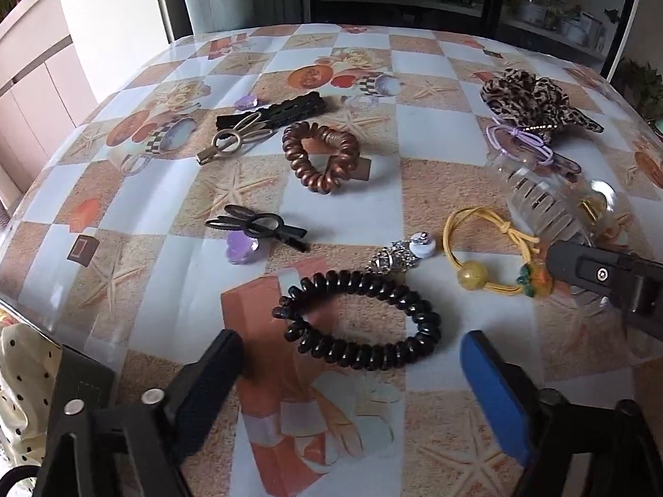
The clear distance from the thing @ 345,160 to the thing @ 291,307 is 4.8 cm.
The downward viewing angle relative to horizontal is 57 deg.
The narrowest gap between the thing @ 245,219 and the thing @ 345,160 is 2.3 cm.
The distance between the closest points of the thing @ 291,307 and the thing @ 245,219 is 1.9 cm.
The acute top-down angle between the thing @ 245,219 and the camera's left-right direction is 21 deg.
